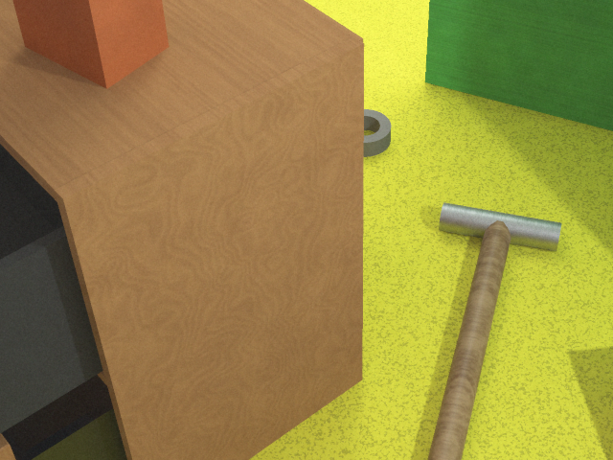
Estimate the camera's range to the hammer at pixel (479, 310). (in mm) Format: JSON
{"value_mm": 904}
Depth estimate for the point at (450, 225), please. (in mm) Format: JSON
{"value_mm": 992}
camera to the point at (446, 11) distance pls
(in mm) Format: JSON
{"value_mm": 1097}
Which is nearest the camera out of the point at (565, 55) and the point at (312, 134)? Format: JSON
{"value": "point at (312, 134)"}
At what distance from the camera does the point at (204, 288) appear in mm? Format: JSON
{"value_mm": 681}
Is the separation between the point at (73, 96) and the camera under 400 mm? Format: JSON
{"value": false}
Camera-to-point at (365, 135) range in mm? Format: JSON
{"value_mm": 1085}
